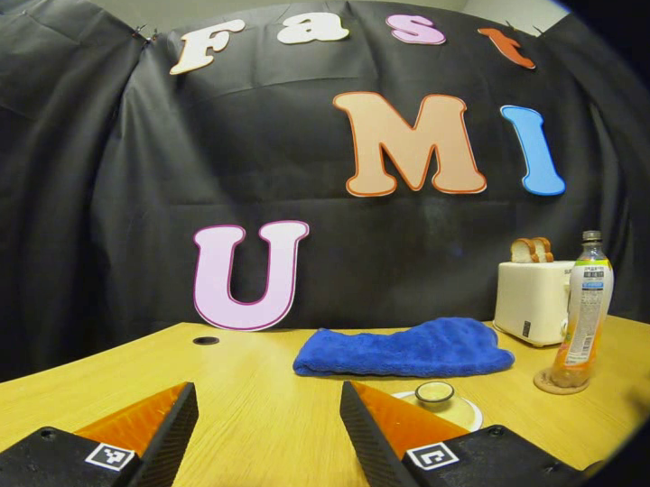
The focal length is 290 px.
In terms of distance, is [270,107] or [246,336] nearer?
[246,336]

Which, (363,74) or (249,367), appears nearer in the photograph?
(249,367)

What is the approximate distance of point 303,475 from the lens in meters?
0.141

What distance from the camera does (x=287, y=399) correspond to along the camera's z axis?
0.888ft

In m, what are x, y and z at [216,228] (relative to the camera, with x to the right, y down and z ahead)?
(-0.260, -0.043, 0.660)

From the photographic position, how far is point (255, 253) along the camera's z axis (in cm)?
66.4

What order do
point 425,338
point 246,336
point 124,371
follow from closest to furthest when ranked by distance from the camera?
1. point 124,371
2. point 425,338
3. point 246,336

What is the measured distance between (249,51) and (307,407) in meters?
0.997

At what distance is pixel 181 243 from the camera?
2.135ft

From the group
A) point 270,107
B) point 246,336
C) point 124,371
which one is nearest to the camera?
point 124,371

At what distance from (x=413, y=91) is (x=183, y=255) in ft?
2.501

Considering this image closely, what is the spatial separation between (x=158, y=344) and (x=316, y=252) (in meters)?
0.399

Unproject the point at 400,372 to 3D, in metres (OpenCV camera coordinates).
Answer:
(0.103, 0.181, 0.328)

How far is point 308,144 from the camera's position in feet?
2.152

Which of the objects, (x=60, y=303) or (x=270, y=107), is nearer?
(x=60, y=303)

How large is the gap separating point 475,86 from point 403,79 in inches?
9.06

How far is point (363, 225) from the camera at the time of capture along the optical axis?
641mm

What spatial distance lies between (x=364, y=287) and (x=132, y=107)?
33.68 inches

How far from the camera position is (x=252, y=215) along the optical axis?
2.204 ft

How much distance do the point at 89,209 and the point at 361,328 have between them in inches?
30.00

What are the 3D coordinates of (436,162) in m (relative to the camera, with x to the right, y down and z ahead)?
(0.267, -0.213, 0.622)

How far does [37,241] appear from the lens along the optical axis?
15.90 inches

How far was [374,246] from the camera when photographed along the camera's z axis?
0.638m
